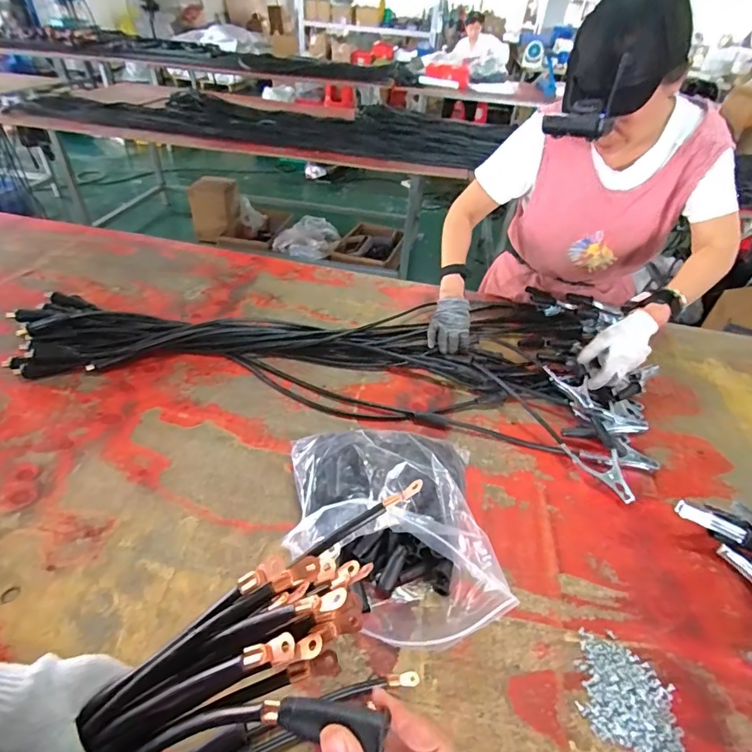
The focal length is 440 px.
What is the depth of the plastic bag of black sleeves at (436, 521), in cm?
61.4
